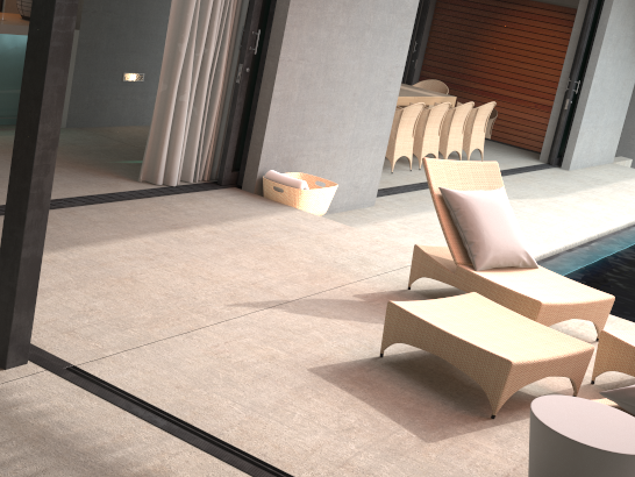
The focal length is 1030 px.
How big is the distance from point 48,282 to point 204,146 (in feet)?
10.1

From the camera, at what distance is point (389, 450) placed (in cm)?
421

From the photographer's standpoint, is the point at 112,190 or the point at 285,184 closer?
the point at 112,190

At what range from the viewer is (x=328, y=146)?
909cm

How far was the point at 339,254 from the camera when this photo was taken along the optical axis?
7.01 meters

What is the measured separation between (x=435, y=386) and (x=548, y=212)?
23.4 ft

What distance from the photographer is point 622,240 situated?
1106cm

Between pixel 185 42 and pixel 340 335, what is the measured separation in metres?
3.10

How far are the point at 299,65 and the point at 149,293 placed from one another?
3.40 meters

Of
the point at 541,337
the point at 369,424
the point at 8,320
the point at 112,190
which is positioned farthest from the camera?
the point at 112,190

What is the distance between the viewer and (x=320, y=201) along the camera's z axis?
836cm

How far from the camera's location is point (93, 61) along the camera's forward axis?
30.6ft

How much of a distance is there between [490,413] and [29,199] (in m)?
2.31

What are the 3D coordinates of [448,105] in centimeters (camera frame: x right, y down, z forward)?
(161, -164, 1273)

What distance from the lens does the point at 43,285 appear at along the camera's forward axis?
5234mm

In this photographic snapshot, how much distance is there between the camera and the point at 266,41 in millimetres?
8075

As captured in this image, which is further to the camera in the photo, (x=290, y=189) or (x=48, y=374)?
(x=290, y=189)

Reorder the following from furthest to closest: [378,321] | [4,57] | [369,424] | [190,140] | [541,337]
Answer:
[4,57] > [190,140] > [378,321] > [541,337] > [369,424]

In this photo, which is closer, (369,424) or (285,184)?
(369,424)

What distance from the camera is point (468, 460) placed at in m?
4.28

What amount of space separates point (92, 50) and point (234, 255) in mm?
3694

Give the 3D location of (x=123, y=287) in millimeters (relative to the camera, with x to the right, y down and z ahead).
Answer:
(-1035, 264, 5451)

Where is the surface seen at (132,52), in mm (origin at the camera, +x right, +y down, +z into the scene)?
(-1781, -1782, 9750)
